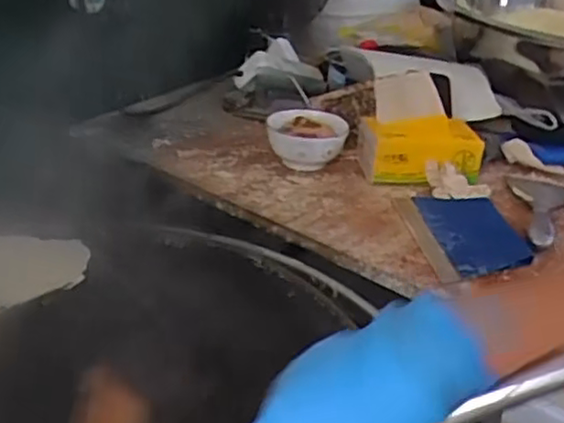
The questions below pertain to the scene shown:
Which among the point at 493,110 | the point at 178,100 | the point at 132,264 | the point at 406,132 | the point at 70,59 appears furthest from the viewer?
the point at 70,59

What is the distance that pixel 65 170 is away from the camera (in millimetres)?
1114

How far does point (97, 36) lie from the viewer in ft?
4.56

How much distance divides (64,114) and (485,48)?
2.867ft

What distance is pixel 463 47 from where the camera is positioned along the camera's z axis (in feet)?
3.90

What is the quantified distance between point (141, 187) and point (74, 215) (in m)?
0.13

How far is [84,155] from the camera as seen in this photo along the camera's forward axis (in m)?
1.10

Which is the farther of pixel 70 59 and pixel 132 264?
pixel 70 59

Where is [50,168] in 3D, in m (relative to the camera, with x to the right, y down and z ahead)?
(-0.375, -0.070, 1.107)

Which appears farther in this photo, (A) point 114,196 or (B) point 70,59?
(B) point 70,59

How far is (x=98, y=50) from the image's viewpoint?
1.44 meters

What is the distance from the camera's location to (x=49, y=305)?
0.66m

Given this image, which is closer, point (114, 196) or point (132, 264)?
point (132, 264)

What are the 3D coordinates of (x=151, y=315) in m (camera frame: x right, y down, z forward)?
(-0.122, 0.097, 0.634)

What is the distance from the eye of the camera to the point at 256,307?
2.173ft

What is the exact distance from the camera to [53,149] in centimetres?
109.3

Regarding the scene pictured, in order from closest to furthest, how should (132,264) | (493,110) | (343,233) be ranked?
1. (132,264)
2. (343,233)
3. (493,110)

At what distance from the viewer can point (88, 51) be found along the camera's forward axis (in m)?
1.40

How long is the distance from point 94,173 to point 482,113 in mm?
633

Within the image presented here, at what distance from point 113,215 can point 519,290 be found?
2.947 ft

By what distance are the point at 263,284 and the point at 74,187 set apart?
0.54 m

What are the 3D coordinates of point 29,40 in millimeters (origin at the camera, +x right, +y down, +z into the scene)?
(-475, -322, 1287)

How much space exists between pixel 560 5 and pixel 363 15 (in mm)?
422
